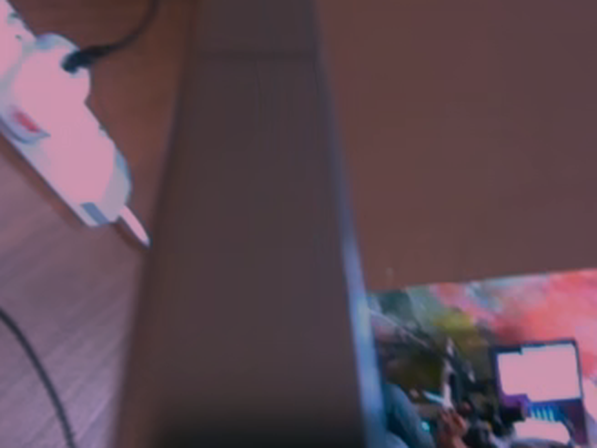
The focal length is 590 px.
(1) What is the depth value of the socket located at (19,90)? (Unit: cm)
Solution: 33.9
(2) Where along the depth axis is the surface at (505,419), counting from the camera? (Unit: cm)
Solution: 240.2
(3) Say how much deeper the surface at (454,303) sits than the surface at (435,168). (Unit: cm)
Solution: 166.0
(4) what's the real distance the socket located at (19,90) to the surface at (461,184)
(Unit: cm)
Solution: 71.1
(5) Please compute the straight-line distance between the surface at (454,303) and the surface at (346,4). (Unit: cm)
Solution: 194.0
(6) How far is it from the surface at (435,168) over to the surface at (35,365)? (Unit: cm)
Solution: 67.3
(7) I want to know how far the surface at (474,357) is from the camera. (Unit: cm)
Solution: 253.1
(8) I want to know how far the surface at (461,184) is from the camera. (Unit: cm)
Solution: 91.6
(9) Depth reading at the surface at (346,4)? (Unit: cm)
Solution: 84.3
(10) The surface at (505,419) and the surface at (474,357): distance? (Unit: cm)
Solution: 25.8
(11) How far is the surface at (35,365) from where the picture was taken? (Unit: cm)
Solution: 39.7
